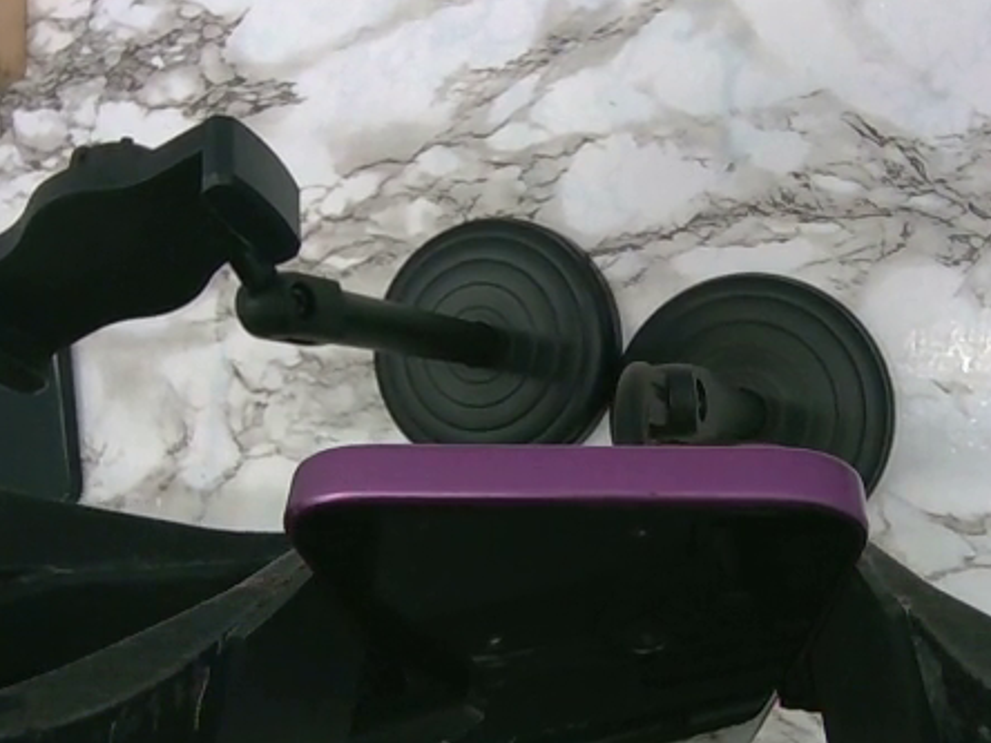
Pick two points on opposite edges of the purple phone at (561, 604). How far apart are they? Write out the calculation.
Real span ≈ 6.6 cm
Opposite edges: (358, 604), (826, 604)
Apparent span = 826 - 358 = 468 px
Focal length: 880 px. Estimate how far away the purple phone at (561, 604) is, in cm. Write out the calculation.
Depth = focal length · real span / apparent span = 880 · 6.6 / 468 = 12.4 cm
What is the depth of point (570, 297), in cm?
36.5
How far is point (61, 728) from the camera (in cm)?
6.7
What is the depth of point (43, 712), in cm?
7.3
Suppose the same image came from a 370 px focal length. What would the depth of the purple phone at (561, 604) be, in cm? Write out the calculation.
Depth = focal length · real span / apparent span = 370 · 6.6 / 468 = 5.2 cm
